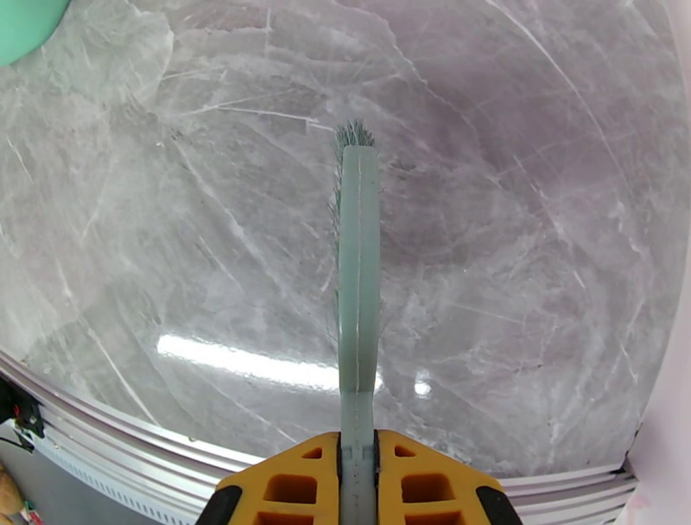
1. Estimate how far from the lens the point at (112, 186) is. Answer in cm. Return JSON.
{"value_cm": 26.8}
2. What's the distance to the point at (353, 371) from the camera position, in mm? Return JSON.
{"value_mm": 82}
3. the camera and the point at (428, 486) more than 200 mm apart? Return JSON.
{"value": false}
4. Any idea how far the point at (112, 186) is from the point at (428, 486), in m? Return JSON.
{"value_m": 0.331}
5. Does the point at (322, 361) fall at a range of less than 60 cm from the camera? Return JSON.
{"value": true}
